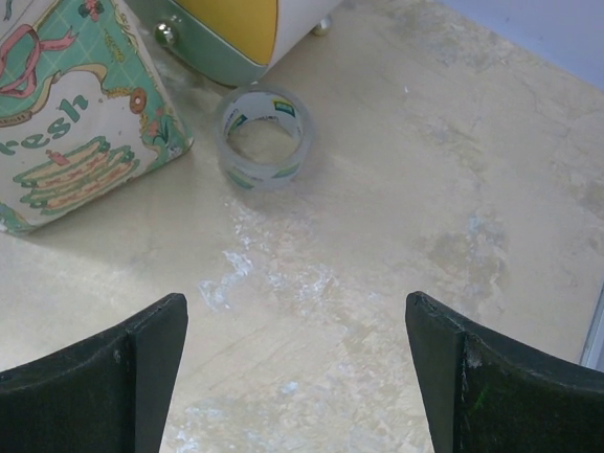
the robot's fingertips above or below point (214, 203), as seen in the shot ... below
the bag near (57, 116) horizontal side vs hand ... left
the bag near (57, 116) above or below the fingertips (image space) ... above
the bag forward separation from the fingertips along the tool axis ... 14.5 cm
